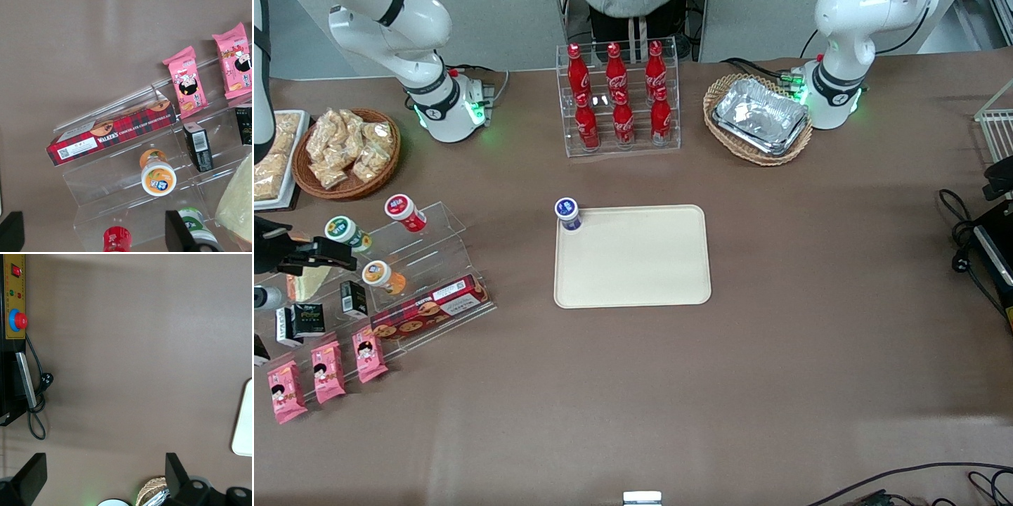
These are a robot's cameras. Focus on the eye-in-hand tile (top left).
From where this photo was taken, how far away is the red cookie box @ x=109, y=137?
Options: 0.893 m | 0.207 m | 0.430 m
0.430 m
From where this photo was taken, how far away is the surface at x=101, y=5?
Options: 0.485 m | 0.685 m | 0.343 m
0.485 m
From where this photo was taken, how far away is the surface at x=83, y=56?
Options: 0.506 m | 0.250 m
0.506 m
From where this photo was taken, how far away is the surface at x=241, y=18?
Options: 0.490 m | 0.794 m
0.490 m
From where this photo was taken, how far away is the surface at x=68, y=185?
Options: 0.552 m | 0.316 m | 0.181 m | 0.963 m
0.552 m
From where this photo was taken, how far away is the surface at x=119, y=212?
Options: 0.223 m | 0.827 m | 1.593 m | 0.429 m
0.429 m
